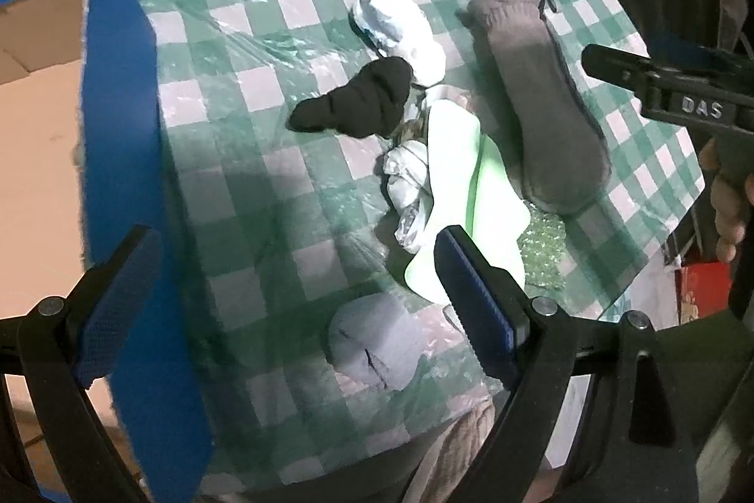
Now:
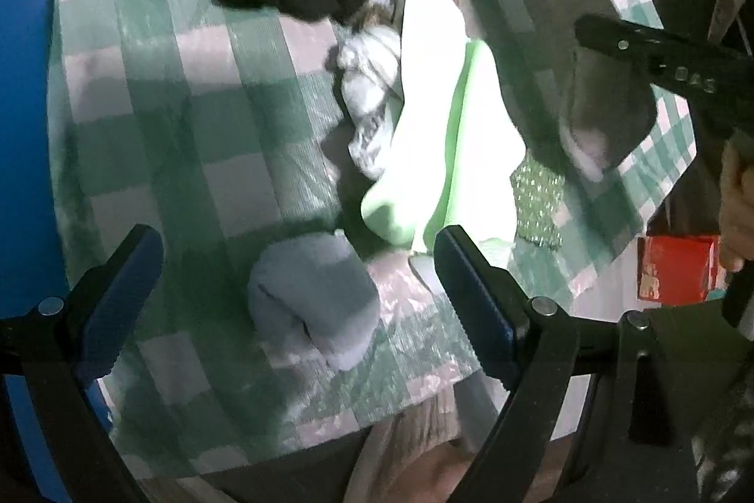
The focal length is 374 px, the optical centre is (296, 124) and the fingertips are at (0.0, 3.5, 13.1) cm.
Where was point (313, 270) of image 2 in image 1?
[373, 317]
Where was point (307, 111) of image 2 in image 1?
[363, 206]
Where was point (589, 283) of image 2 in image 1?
[595, 315]
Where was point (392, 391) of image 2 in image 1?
[436, 409]
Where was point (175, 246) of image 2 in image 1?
[274, 309]
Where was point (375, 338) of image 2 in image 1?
[421, 367]
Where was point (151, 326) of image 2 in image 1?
[254, 367]
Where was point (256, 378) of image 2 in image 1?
[334, 402]
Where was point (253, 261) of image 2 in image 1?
[330, 316]
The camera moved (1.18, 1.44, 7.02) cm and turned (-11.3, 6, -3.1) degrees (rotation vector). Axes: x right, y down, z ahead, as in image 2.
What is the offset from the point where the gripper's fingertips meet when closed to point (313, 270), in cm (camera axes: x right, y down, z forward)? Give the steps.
Match in image 1: (373, 317)
Lens distortion: too large to triangulate
Depth by eye: about 13.3 cm
Right of the camera: about 0.6 cm
Down from the camera: about 5.5 cm
Offset = (right, down, depth) - fingertips = (0.6, 5.5, 13.3) - (0.0, 3.5, 13.1) = (0.6, 2.0, 0.2) cm
Between the fingers? no
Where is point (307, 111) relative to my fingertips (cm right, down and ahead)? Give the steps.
Match in image 1: (363, 206)
Lens distortion: too large to triangulate
Depth by eye: about 19.2 cm
Right of the camera = (x - centre x) * depth / focal length = (307 - 296) * 19.2 / 374 = 0.6 cm
Down from the camera = (y - centre y) * depth / focal length = (111 - 124) * 19.2 / 374 = -0.7 cm
Offset = (right, down, depth) - fingertips = (0.6, -0.7, 19.2) - (0.0, 3.5, 13.1) = (0.6, -4.2, 6.1) cm
Between the fingers? no
